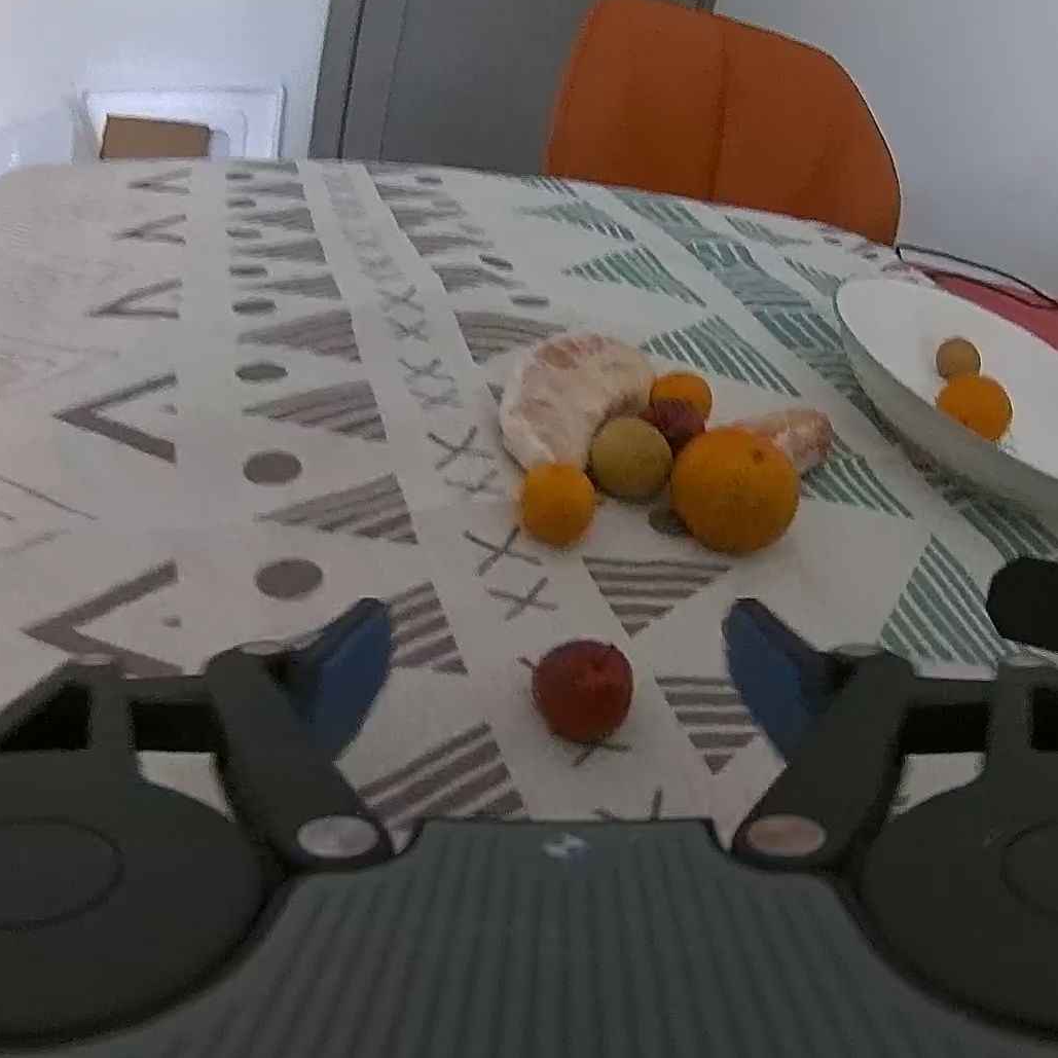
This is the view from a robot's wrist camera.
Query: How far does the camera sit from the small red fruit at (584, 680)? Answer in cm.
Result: 17 cm.
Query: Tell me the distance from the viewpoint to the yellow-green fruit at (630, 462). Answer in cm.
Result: 25 cm.
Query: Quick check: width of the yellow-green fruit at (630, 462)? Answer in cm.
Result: 3 cm.
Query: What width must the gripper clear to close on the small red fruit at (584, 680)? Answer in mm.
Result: 24 mm.
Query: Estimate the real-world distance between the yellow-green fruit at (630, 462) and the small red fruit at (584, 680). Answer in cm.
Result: 9 cm.
